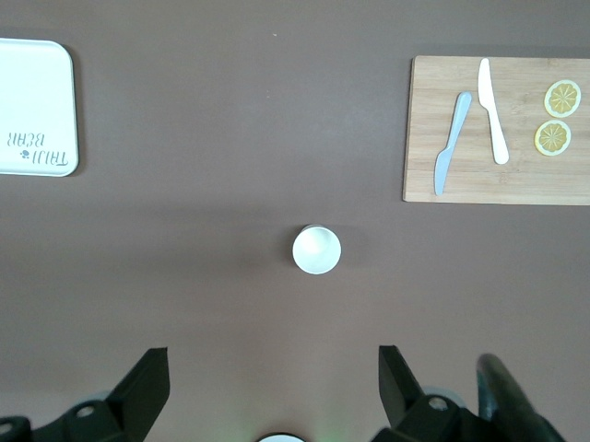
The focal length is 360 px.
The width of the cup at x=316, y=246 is 7.7 cm.
